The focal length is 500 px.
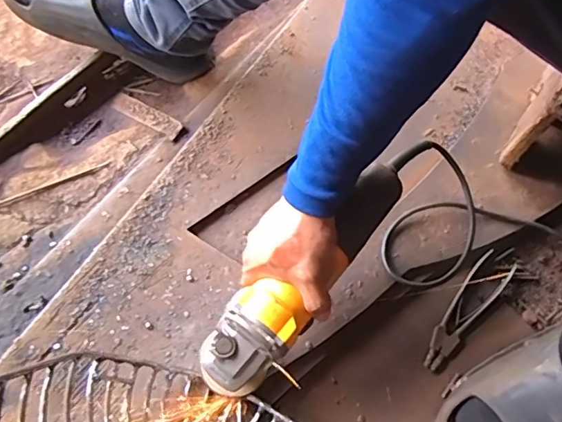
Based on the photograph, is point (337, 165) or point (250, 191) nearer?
point (337, 165)

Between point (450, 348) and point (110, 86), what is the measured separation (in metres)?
0.56

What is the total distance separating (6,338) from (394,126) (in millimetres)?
457

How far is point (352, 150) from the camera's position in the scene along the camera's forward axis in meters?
0.41

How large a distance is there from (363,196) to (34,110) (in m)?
0.44

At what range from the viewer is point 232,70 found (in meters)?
0.71

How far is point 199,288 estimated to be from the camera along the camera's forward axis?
563 millimetres

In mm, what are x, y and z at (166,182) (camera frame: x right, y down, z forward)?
(-137, -34, 608)

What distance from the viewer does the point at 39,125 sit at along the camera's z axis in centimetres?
67.3

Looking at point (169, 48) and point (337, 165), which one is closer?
point (337, 165)

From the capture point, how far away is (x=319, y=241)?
438 millimetres

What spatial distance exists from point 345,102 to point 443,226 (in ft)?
0.91

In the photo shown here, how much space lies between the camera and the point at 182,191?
606mm

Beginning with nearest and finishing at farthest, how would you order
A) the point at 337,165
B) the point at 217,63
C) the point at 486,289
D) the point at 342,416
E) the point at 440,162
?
the point at 337,165, the point at 342,416, the point at 486,289, the point at 440,162, the point at 217,63

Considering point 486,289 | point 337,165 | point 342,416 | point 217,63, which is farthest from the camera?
point 217,63

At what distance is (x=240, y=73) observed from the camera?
0.70 metres

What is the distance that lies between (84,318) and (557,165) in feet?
1.97

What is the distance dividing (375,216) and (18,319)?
1.311 feet

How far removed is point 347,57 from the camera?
0.39 meters

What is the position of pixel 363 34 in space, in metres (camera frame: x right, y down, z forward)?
(0.061, -0.129, 0.368)

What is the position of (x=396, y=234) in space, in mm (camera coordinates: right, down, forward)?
(137, 28, 597)

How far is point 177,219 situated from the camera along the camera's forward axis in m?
0.59

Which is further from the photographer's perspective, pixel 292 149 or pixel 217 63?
pixel 217 63
